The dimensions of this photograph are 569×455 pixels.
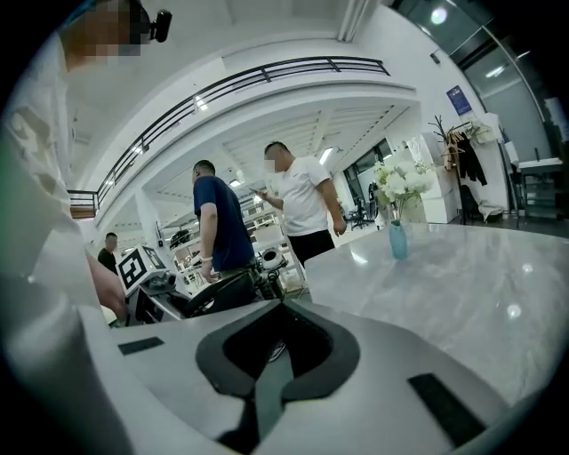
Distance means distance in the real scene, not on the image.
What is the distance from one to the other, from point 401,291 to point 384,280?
6.8cm

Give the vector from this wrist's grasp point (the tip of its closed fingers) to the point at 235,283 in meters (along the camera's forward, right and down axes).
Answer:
(0.081, -0.068, 0.028)

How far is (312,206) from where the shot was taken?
0.91m

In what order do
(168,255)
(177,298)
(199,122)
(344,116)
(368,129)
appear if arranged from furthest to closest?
1. (368,129)
2. (344,116)
3. (168,255)
4. (199,122)
5. (177,298)

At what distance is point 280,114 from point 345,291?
7.187 feet

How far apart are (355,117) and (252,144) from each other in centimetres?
226.5

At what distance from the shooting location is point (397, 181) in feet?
0.81

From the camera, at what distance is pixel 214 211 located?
2.112 feet

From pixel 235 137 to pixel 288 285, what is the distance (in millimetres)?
2596

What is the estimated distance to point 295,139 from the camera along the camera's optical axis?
8.643ft

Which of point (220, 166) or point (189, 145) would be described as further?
point (220, 166)

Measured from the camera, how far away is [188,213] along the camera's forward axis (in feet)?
5.79

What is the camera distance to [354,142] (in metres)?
3.41

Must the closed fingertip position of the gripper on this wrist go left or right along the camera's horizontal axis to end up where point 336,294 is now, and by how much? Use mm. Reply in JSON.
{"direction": "right", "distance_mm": 149}

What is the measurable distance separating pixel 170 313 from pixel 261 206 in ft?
5.29

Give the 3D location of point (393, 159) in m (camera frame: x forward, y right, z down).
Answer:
(2.394, 2.488, -1.597)

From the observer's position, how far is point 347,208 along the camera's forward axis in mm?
4397

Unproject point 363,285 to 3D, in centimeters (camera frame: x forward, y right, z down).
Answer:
(32.3, 21.4, 15.6)

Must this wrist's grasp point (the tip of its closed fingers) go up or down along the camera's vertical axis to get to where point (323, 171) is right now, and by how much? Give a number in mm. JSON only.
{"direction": "up", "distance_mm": 436}

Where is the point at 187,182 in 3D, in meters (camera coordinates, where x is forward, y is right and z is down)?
(2.586, -2.236, -1.058)

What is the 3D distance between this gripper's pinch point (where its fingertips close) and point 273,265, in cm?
164.4

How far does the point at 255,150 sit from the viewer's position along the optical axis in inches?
100.76

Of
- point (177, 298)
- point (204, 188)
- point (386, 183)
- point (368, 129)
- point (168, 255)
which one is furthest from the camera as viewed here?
point (368, 129)

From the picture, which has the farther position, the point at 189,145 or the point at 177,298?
the point at 189,145

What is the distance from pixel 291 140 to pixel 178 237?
2.85 meters

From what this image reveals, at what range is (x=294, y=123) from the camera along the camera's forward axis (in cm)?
207.0

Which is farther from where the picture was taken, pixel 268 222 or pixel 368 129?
pixel 368 129
